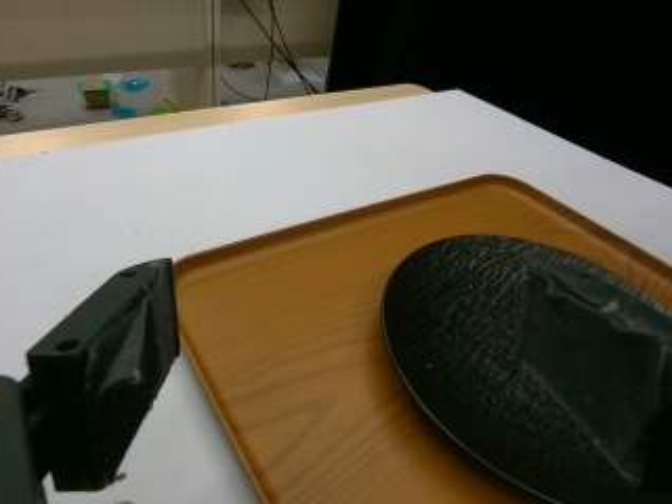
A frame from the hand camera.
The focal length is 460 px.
Find the depth of the spot at pixel [492, 244].
[a] 17 cm
[b] 8 cm
[c] 4 cm
[d] 36 cm
=> [d]
need distance the spot at pixel [148, 34] to the spot at pixel [429, 202]
[a] 85 cm
[b] 60 cm
[c] 171 cm
[d] 121 cm
=> [d]
Determine whether the spot at pixel [589, 316] or the spot at pixel [148, 34] is closer to the camera.
[a] the spot at pixel [589, 316]
[b] the spot at pixel [148, 34]
=> [a]
Camera-to-spot at pixel [223, 87] range?
[a] 336 cm
[b] 639 cm
[c] 176 cm
[d] 93 cm
=> [c]
